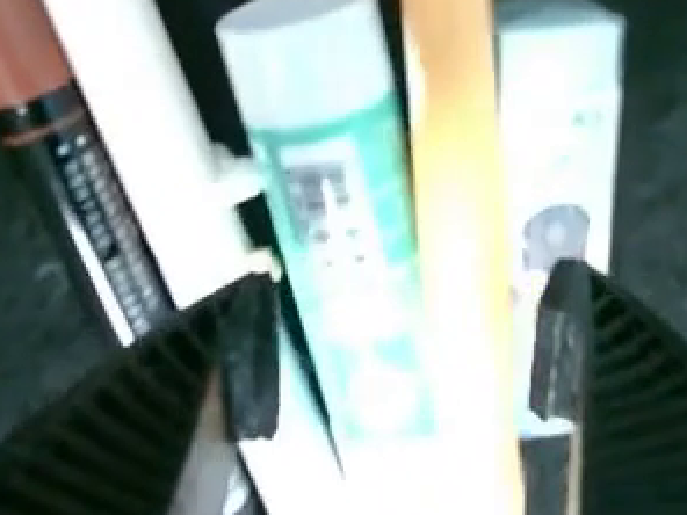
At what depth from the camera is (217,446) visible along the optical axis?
11.5 centimetres

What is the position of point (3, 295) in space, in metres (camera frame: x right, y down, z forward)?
(-0.051, 0.006, 0.161)

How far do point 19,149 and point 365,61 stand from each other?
0.049 meters

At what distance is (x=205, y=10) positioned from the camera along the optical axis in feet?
0.486

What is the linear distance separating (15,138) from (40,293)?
3.1 centimetres

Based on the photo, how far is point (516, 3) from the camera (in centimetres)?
15.2

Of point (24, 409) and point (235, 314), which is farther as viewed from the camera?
point (24, 409)

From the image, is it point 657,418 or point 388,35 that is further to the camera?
point 388,35

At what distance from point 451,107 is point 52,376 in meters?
0.080

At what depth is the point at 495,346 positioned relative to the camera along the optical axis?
148mm

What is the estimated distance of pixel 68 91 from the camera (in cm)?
13.9

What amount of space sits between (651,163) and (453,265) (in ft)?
0.177

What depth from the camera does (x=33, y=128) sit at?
0.457 ft

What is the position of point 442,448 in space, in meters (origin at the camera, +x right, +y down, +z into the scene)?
(0.014, 0.027, 0.157)

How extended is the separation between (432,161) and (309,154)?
0.016 m

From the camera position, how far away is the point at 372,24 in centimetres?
13.1

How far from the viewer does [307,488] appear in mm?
169

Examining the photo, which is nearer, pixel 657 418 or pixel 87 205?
pixel 657 418

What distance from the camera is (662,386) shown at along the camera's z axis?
0.109 m

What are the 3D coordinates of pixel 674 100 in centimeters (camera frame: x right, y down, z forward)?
(5.4, -2.6, 17.2)

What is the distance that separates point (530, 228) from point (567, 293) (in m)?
0.029
